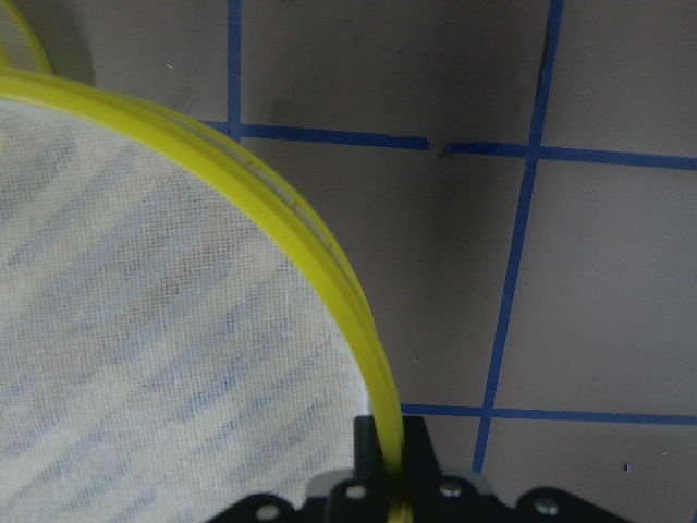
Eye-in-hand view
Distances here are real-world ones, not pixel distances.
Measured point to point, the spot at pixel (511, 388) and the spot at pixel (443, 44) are 30 centimetres apart.
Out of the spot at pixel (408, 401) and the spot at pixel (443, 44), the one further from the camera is the spot at pixel (408, 401).
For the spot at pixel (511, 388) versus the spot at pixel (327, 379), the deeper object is the spot at pixel (511, 388).
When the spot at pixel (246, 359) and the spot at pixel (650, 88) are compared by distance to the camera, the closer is the spot at pixel (246, 359).
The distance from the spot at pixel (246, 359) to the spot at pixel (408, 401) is 33 centimetres.
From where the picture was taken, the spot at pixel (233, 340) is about 15 centimetres away.
